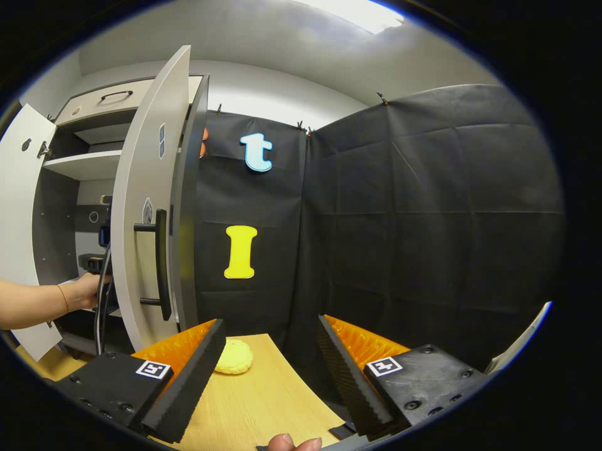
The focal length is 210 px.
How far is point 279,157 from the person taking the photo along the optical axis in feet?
3.82

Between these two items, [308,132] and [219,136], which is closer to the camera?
[219,136]

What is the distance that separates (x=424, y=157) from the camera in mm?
631

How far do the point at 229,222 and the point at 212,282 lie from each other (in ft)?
1.23

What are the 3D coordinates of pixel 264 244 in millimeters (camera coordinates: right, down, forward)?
(-203, 122, 1101)

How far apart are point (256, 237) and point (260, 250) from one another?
8.7 cm

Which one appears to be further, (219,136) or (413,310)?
(219,136)

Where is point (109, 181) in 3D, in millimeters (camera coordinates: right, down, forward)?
(-705, -200, 480)

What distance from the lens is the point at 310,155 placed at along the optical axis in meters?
1.24

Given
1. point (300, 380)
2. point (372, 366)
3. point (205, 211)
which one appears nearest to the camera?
point (372, 366)

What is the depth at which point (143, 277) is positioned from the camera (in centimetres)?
18.2

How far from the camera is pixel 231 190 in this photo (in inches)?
39.58

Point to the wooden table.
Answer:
(253, 407)

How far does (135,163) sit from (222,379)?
2.426 ft

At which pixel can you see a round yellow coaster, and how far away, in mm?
[233, 358], 514 mm

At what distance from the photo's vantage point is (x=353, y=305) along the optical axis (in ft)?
2.75

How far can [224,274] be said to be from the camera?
0.98 m

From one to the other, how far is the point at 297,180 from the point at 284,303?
87.4 centimetres

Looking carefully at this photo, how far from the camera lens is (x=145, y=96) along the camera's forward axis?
13.4 centimetres
